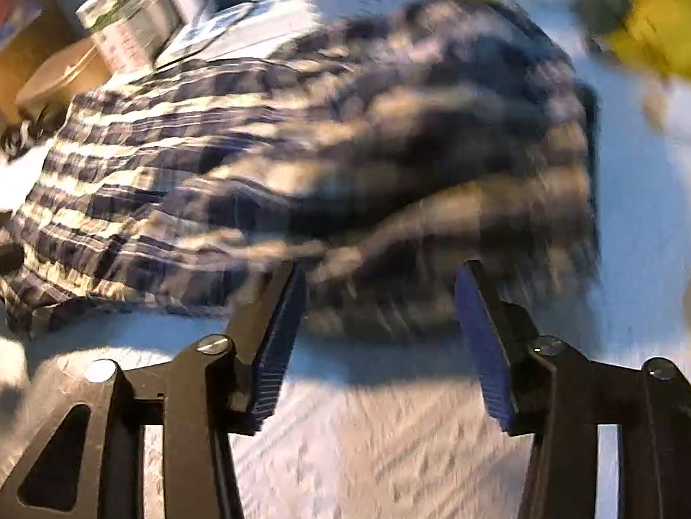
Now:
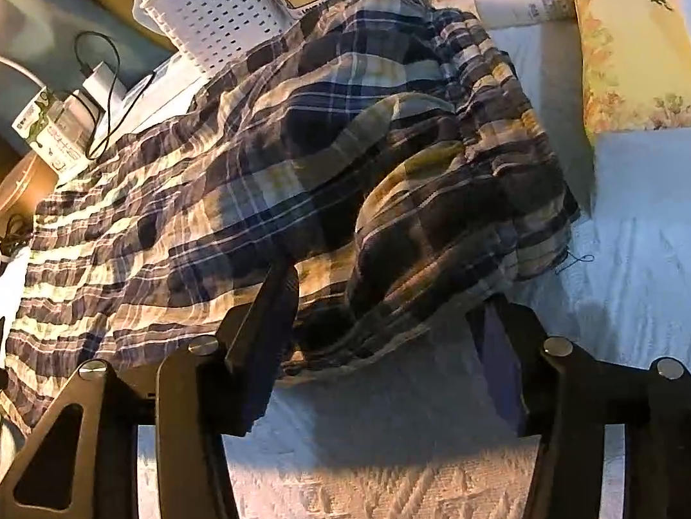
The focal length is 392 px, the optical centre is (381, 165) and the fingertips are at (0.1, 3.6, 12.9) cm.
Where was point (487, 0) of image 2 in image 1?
[677, 109]
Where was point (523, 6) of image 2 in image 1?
out of view
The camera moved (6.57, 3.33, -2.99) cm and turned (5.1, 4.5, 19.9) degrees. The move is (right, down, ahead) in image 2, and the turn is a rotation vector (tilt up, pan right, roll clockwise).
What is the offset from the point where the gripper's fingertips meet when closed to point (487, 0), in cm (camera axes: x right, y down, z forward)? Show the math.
Match in image 1: (677, 109)
Lens distortion: too large to triangulate
Depth by eye ≈ 21.2 cm
Right of the camera ≈ 6.3 cm
Down from the camera ≈ -9.8 cm
From the fingertips = (right, down, depth) - fingertips = (6.3, -9.8, 21.2) - (0.1, 3.6, 12.9) = (6.2, -13.4, 8.3) cm
Between the fingers? no
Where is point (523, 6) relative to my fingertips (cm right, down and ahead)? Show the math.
Match in image 1: out of view, so can't triangulate
Depth by eye ≈ 20.2 cm
Right of the camera ≈ 8.2 cm
Down from the camera ≈ -9.1 cm
From the fingertips = (right, down, depth) - fingertips = (8.2, -9.1, 20.2) - (0.1, 3.6, 12.9) = (8.1, -12.7, 7.3) cm
Between the fingers? no
